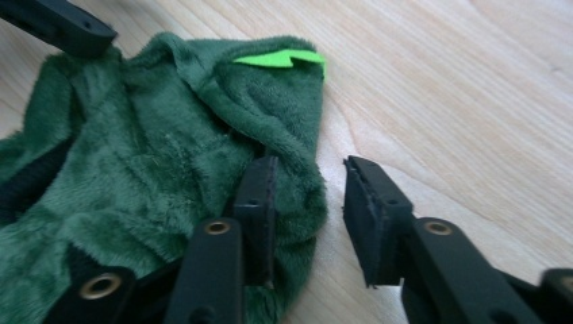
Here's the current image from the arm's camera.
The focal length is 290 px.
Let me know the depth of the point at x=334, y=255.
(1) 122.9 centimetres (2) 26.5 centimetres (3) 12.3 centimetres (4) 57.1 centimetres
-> (3) 12.3 centimetres
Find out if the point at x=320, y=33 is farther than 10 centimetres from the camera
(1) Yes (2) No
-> (1) Yes
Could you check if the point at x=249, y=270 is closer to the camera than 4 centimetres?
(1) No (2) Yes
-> (1) No
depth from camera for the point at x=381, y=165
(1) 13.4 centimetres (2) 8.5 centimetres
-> (1) 13.4 centimetres
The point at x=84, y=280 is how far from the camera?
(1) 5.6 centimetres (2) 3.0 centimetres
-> (1) 5.6 centimetres
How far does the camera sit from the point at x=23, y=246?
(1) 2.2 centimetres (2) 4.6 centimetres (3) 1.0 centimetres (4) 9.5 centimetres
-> (4) 9.5 centimetres
